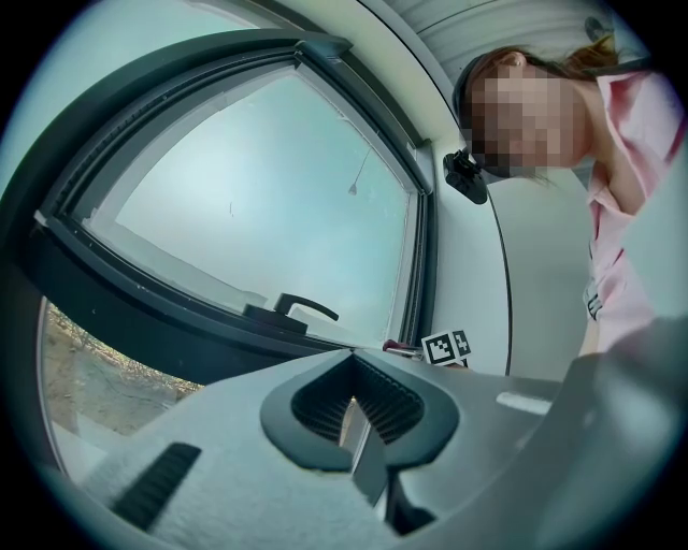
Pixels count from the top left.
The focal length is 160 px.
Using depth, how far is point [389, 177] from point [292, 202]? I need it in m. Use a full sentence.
distance from point [389, 177] to point [292, 202] is roughly 0.515 meters
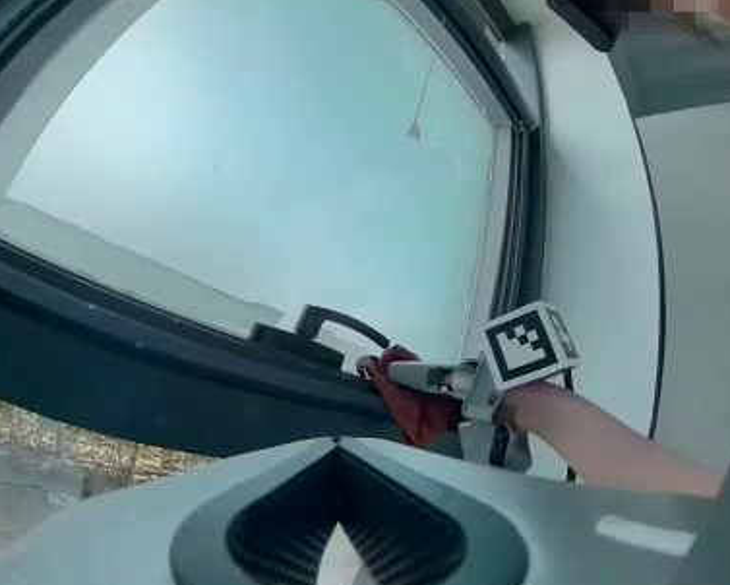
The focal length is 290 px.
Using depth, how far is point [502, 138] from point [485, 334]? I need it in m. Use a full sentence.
distance from point [502, 138] to point [485, 334] is roughly 0.701 meters
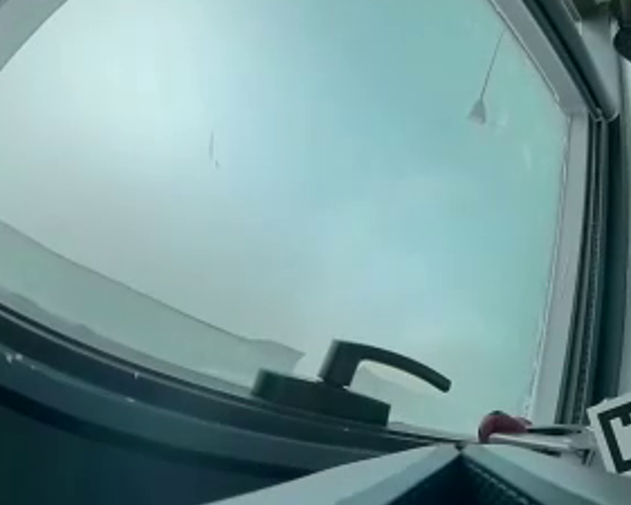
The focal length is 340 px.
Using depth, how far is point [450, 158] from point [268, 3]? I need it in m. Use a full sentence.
distance from point [450, 158] to point [268, 3] is roughly 0.273 meters
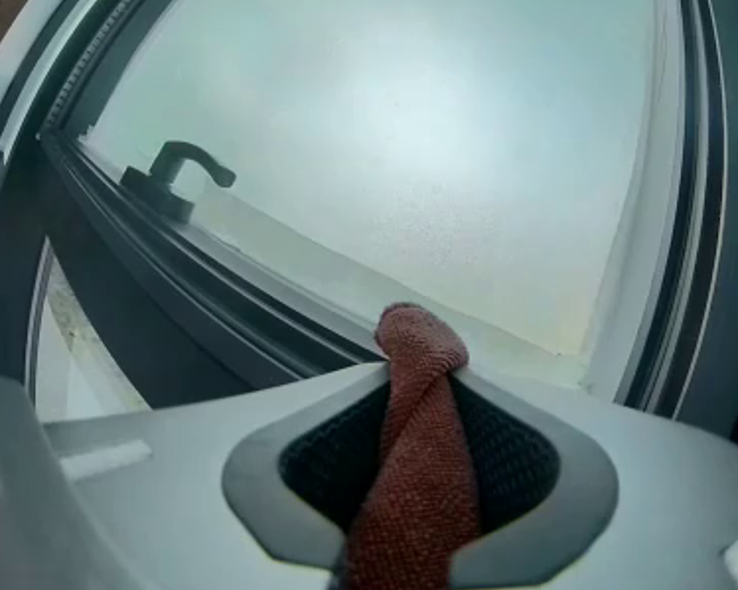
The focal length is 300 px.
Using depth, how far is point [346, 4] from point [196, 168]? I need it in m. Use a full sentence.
distance from point [346, 4] to point [196, 168] is roughly 0.233 meters
